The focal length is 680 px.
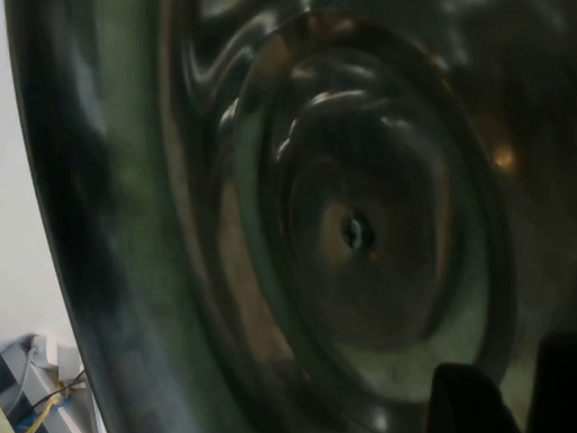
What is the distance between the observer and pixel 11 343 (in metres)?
1.079

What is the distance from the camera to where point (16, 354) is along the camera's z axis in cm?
102.7

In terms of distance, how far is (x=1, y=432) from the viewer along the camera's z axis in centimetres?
82.5

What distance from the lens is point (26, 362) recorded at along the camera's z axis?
3.353ft
